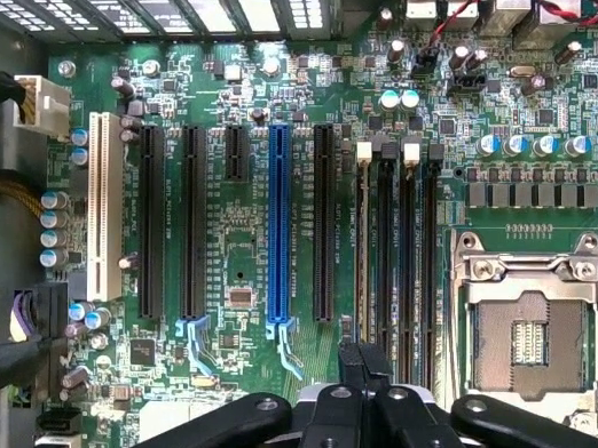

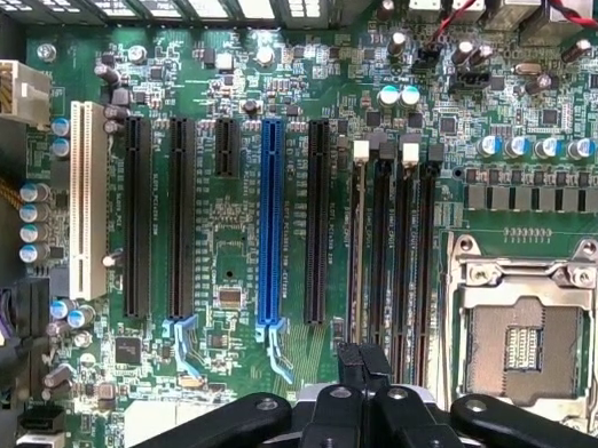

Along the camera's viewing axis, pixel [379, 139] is 19.8 centimeters out.
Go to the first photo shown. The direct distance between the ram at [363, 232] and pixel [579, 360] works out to 11.7 centimeters.
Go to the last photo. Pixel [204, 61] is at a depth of 20.7 centimeters.
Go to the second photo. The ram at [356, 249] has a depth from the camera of 20.5 centimeters.
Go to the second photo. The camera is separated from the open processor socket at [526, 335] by 20.0 centimeters.
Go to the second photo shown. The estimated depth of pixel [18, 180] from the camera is 21.2 centimeters.
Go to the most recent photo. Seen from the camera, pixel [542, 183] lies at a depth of 19.8 centimeters.
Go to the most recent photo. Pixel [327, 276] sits 20.7 centimeters from the camera.
